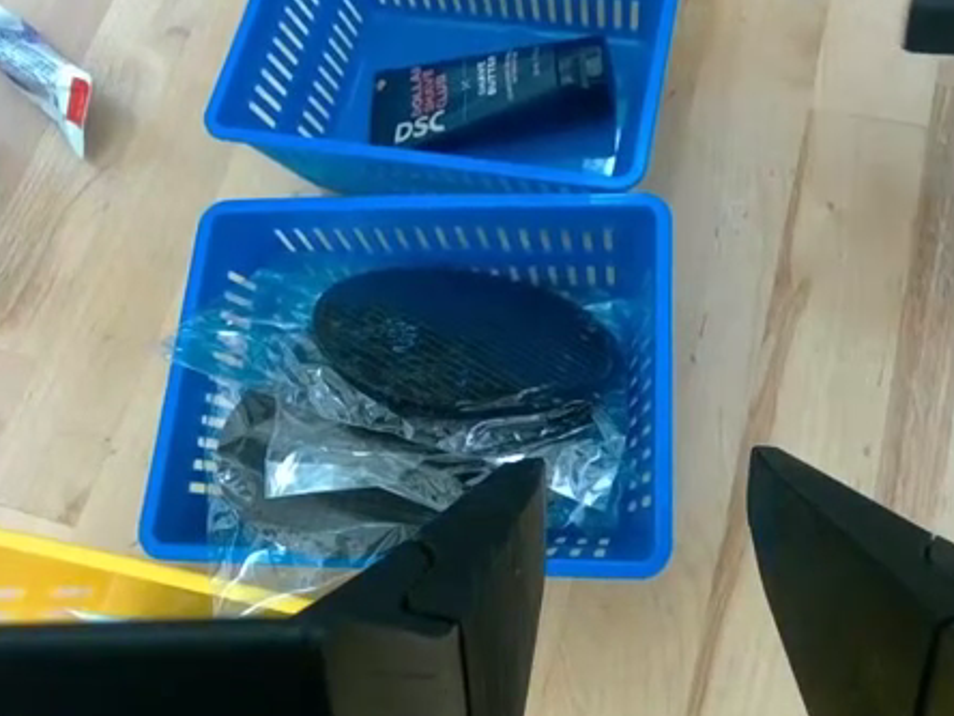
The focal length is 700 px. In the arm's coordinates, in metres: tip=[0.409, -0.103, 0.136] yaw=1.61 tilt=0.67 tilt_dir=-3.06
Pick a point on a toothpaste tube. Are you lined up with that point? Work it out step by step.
Toothpaste tube: pixel (50, 78)
Spot straight below the gripper: (626, 521)
Gap right in the picture ≈ -0.238 m
Gap up in the picture ≈ 0.183 m
Picture right, in the arm's axes = (cos(yaw), sin(yaw)) = (cos(1.61), sin(1.61)) = (-0.039, 0.999)
Picture up, in the arm's axes = (-sin(yaw), cos(yaw)) = (-0.999, -0.039)
Move = gap right × picture right + gap up × picture up = -0.238 × (-0.039, 0.999) + 0.183 × (-0.999, -0.039) = (-0.174, -0.245) m
New position = tip + move = (0.409, -0.103) + (-0.174, -0.245) = (0.235, -0.348) m
Length of the move = √((-0.174)² + (-0.245)²) = 0.301 m
Lined up (within 0.02 m)? 0.301 ≥ 0.02, so no
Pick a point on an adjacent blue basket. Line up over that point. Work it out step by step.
Adjacent blue basket: pixel (351, 18)
Spot straight below the gripper: (626, 521)
Gap right in the picture ≈ -0.113 m
Gap up in the picture ≈ 0.213 m
Picture right, in the arm's axes = (cos(yaw), sin(yaw)) = (cos(1.61), sin(1.61)) = (-0.039, 0.999)
Picture up, in the arm's axes = (-sin(yaw), cos(yaw)) = (-0.999, -0.039)
Move = gap right × picture right + gap up × picture up = -0.113 × (-0.039, 0.999) + 0.213 × (-0.999, -0.039) = (-0.208, -0.121) m
New position = tip + move = (0.409, -0.103) + (-0.208, -0.121) = (0.201, -0.224) m
Length of the move = √((-0.208)² + (-0.121)²) = 0.241 m
Lined up before the move (within 0.02 m)? 0.241 ≥ 0.02, so no
